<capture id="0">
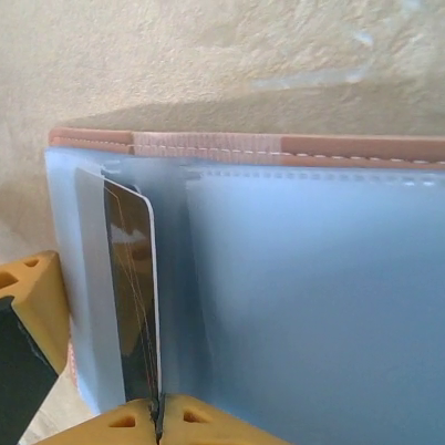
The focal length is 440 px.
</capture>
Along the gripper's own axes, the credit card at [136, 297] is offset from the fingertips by 7 millimeters left, 13 millimeters up and 28 millimeters forward.
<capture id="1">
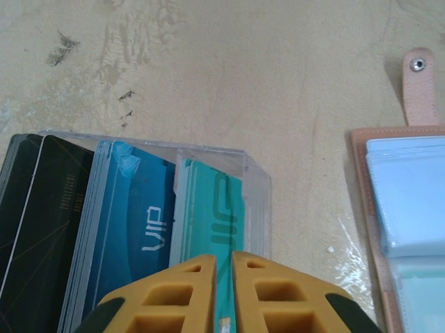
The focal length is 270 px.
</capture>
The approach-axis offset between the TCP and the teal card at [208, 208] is 41 millimeters.
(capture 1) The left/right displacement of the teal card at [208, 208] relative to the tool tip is 7 millimeters left.
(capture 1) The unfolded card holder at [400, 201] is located 125 millimeters from the end effector's fingertips.
